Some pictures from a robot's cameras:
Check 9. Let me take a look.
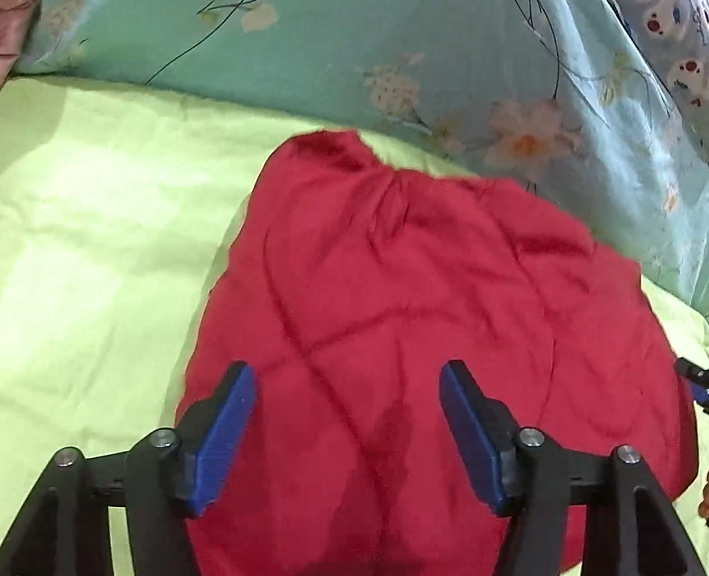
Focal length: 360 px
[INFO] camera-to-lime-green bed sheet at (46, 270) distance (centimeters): 18
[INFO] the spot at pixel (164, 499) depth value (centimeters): 5
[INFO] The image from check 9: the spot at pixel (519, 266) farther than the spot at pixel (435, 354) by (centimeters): 6
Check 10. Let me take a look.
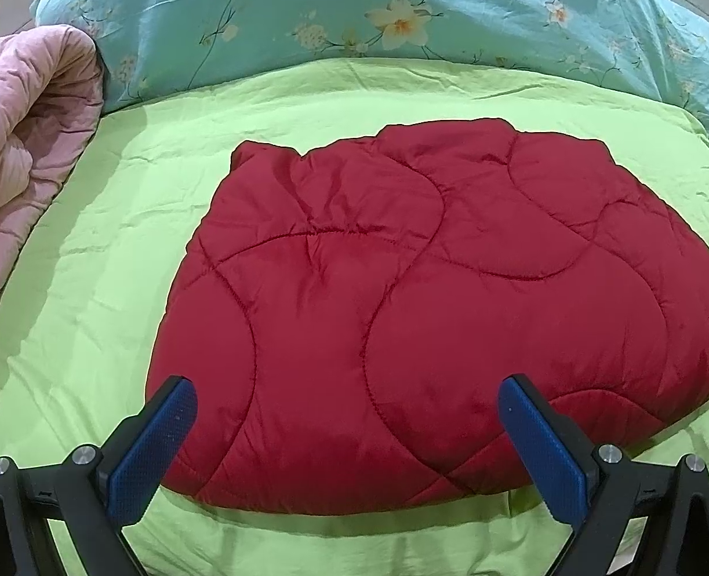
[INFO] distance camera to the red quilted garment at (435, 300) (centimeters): 20
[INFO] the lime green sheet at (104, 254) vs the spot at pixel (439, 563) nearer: spot at pixel (439, 563)
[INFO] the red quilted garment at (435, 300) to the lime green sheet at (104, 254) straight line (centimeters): 39
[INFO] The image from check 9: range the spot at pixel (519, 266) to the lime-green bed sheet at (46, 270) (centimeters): 33
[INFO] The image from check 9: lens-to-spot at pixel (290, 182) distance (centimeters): 19
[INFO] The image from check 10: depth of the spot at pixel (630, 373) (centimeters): 16
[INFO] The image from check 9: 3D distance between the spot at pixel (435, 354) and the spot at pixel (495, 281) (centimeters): 7
